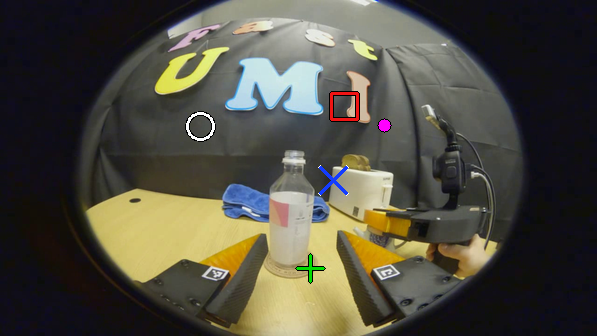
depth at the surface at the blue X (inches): 22
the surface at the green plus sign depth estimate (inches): 8
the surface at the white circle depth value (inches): 18
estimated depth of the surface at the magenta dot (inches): 24
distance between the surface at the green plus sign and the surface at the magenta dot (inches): 29
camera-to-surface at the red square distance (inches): 23
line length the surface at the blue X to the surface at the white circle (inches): 22
